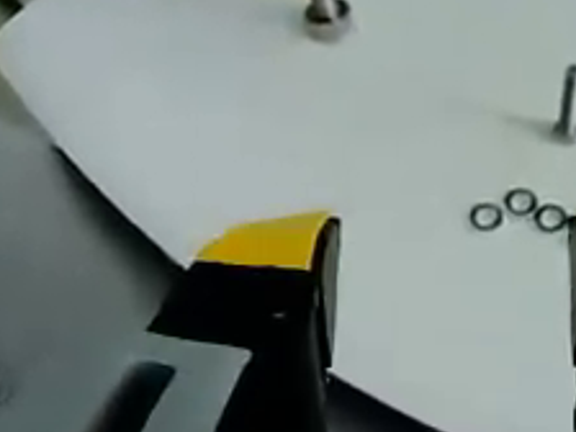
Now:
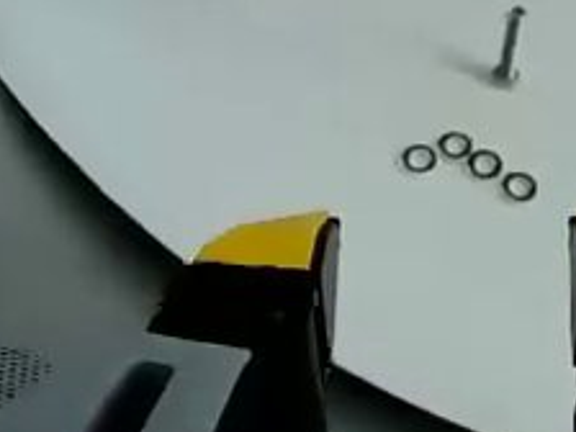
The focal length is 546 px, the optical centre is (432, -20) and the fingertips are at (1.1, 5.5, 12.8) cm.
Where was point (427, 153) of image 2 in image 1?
[493, 211]
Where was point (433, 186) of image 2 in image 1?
[499, 242]
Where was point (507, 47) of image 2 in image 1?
[566, 104]
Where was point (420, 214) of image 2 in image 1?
[485, 268]
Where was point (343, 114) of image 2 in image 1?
[407, 178]
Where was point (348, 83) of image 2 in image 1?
[411, 148]
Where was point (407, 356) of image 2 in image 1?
[463, 396]
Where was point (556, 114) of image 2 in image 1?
out of view
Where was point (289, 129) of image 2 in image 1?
[355, 195]
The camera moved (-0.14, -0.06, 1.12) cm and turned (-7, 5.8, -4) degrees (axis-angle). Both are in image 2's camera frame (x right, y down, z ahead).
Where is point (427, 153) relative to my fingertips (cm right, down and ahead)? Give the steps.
Same point in image 1: (493, 211)
Lens distortion: too large to triangulate
Depth by eye ≈ 28.6 cm
Right of the camera ≈ -0.3 cm
Down from the camera ≈ 9.4 cm
Offset = (right, down, depth) - fingertips = (-0.3, 9.4, 28.6) - (1.1, 5.5, 12.8) = (-1.4, 3.9, 15.8) cm
Between the fingers? no
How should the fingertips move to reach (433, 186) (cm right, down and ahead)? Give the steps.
Same point in image 1: (499, 242)
Lens distortion: too large to triangulate
Depth by eye ≈ 27.2 cm
Right of the camera ≈ 0.1 cm
Down from the camera ≈ 10.8 cm
Offset = (right, down, depth) - fingertips = (0.1, 10.8, 27.2) - (1.1, 5.5, 12.8) = (-1.0, 5.3, 14.4) cm
Between the fingers? no
